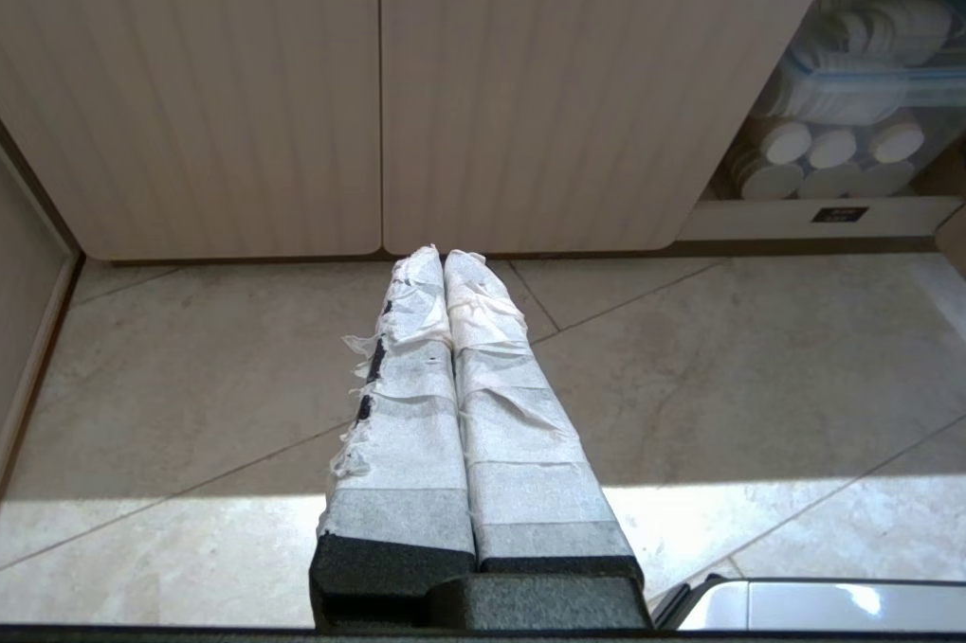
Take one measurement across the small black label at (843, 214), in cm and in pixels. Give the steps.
True size: about 7.1 cm
Opposite edges: (815, 214), (863, 214)
Apparent size = 863 - 815 = 48 px
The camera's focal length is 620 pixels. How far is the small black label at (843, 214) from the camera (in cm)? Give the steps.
Depth = focal length * true size / apparent size = 620 * 7.1 / 48 = 91.7 cm
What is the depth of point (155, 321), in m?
0.911
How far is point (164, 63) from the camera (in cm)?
64.2
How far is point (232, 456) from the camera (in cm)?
78.7
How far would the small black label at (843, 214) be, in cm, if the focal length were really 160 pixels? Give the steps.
Depth = focal length * true size / apparent size = 160 * 7.1 / 48 = 23.7 cm
